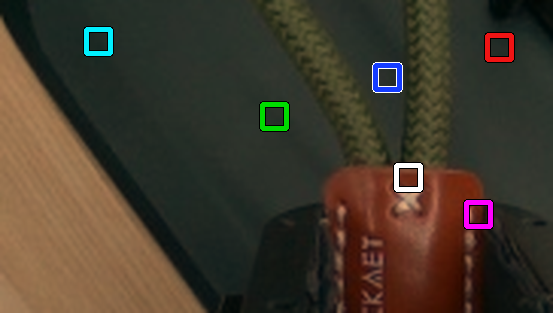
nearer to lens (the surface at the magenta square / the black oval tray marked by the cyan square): The surface at the magenta square.
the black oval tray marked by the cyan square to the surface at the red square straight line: 14 centimetres.
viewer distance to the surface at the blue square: 23 centimetres.
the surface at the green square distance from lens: 23 centimetres.
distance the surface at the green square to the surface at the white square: 14 centimetres.
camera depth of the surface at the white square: 10 centimetres.
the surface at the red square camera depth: 23 centimetres.
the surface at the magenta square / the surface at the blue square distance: 14 centimetres.
